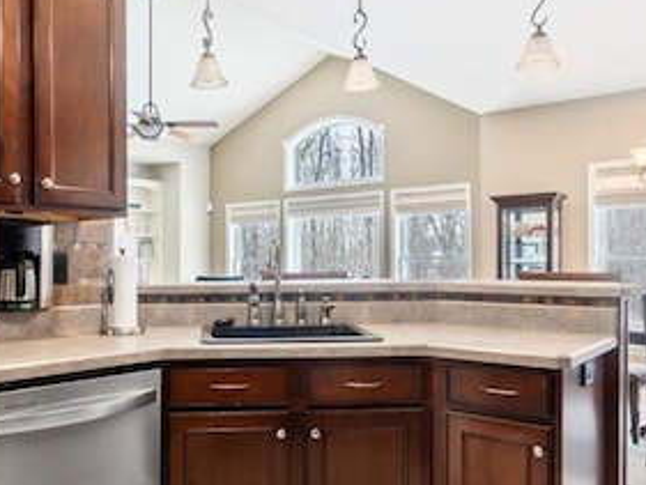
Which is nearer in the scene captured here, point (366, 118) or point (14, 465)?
point (14, 465)

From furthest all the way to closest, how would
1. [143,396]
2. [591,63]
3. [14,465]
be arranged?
[591,63]
[143,396]
[14,465]

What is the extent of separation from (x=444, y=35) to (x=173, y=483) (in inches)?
151

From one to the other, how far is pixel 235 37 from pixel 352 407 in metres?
5.68

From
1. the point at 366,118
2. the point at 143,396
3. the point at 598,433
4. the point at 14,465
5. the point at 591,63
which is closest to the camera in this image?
the point at 14,465

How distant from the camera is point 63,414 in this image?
1725mm

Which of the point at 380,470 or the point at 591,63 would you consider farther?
the point at 591,63

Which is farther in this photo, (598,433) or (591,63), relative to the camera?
(591,63)

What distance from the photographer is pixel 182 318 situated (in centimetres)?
268

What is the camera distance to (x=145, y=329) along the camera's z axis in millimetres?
2549

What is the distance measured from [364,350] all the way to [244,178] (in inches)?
273

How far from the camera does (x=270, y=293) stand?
273 cm

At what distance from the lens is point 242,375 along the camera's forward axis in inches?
82.5

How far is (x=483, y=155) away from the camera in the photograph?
6.92 meters

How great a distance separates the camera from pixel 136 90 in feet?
24.7

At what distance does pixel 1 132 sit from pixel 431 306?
1856 millimetres

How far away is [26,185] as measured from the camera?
80.9 inches

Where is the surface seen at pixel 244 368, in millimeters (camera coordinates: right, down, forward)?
(-269, 424, 2100)

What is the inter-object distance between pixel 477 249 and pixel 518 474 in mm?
5154

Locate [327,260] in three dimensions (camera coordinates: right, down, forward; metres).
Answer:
(0.02, 0.25, 8.31)

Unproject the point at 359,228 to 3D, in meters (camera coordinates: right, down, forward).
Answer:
(0.41, -0.15, 8.05)

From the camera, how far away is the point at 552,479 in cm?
198

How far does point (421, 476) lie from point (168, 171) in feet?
23.9
